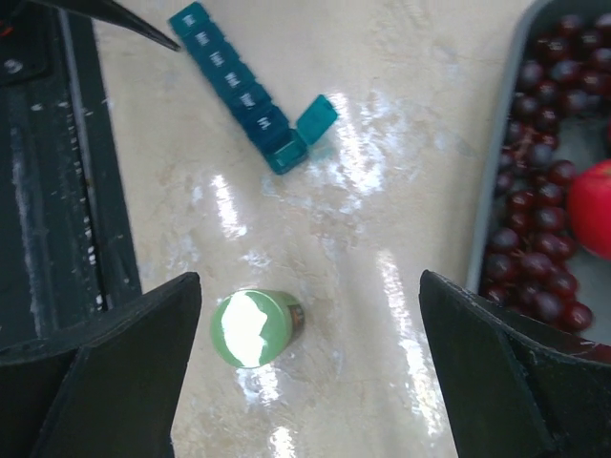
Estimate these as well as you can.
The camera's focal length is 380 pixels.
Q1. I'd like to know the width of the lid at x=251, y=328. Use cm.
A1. Somewhere near 4.9 cm.

